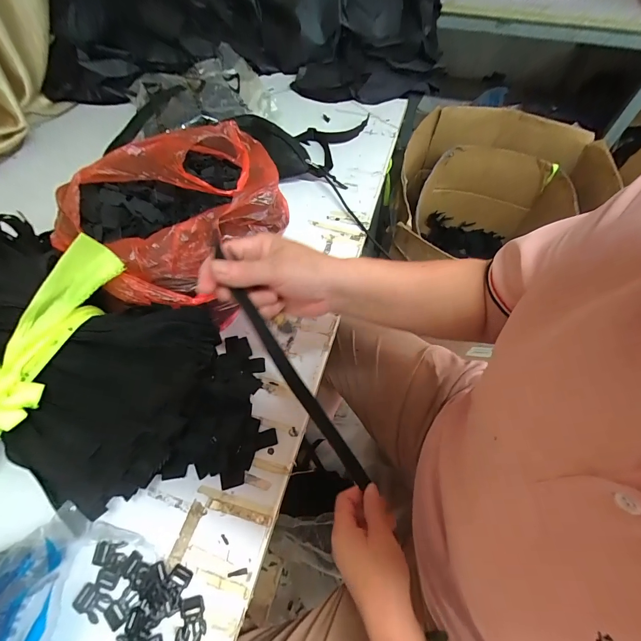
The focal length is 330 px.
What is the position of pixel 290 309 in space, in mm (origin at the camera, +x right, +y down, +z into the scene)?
(-30, -10, 321)

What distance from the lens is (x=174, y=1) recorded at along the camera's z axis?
67.1 cm

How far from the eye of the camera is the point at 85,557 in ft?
1.11

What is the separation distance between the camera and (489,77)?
1.79 metres

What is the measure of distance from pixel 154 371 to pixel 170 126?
0.56m

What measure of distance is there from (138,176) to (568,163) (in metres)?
1.20

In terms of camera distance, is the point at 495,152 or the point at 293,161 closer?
the point at 293,161

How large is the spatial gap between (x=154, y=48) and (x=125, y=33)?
0.207ft

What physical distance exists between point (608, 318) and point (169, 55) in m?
1.04

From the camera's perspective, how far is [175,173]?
0.43m

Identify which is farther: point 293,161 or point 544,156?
point 544,156

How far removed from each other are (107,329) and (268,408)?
8.10 inches

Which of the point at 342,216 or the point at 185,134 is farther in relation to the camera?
the point at 342,216

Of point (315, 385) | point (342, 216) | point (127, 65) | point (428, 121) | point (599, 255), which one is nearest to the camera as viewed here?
point (599, 255)

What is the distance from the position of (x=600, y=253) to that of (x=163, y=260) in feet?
1.29

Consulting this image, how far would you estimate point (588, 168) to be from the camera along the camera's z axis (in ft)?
3.30

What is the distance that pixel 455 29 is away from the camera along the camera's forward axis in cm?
124.2

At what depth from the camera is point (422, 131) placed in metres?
1.06

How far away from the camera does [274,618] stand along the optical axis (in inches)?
34.95

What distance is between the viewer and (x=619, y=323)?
0.637 ft

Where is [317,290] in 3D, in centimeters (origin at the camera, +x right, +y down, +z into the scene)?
(-0.3, -2.7, 29.7)

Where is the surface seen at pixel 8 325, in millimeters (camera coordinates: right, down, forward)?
(-311, 5, 327)

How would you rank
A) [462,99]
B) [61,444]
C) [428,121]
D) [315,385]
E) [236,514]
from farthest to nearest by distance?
[462,99], [428,121], [315,385], [236,514], [61,444]
